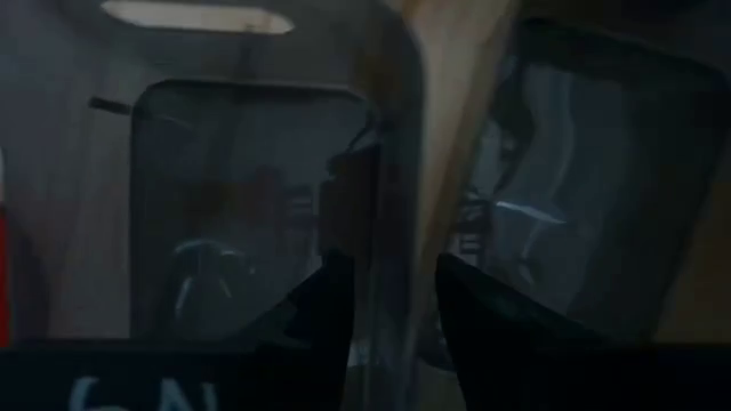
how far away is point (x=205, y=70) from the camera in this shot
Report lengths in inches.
6.3 inches

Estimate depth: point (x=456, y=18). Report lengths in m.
0.159 meters

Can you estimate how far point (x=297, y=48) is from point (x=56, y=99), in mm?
110 millimeters

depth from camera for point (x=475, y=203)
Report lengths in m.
0.172 meters

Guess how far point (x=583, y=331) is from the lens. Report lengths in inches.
2.5 inches

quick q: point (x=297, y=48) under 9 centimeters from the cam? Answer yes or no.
no

